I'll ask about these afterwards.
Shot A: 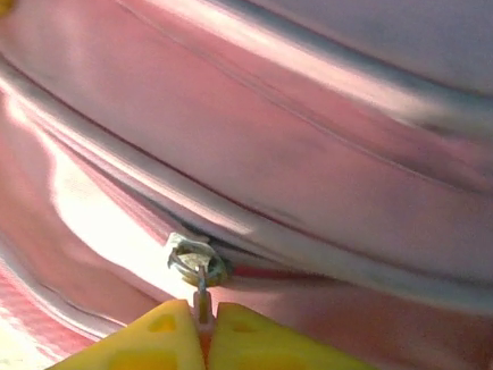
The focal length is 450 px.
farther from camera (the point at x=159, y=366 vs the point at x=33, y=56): point at x=33, y=56
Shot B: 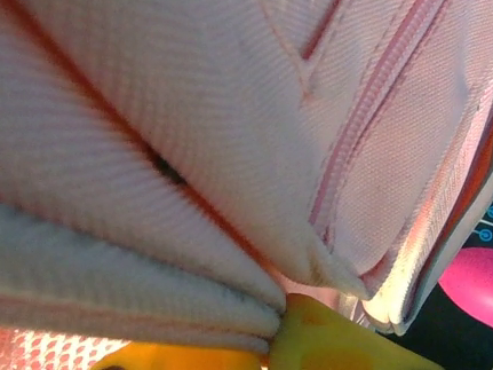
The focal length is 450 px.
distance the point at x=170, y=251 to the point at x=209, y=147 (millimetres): 16
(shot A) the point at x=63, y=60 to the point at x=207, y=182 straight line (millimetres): 50
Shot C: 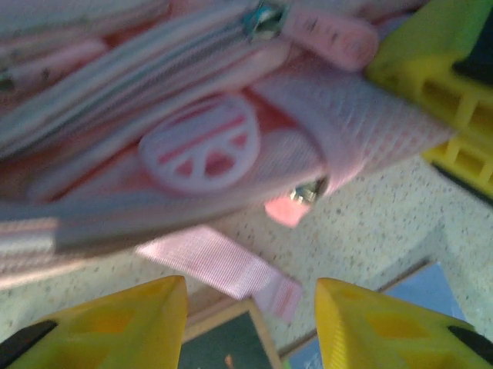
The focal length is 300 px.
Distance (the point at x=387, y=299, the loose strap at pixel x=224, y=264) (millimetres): 123
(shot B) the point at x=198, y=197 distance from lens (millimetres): 69
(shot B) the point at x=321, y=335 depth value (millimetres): 75
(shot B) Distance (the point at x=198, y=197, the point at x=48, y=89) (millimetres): 28
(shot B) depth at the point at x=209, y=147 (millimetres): 66
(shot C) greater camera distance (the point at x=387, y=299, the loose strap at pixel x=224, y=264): loose strap at pixel x=224, y=264
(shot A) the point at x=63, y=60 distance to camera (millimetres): 109
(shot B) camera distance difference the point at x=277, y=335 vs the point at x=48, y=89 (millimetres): 25
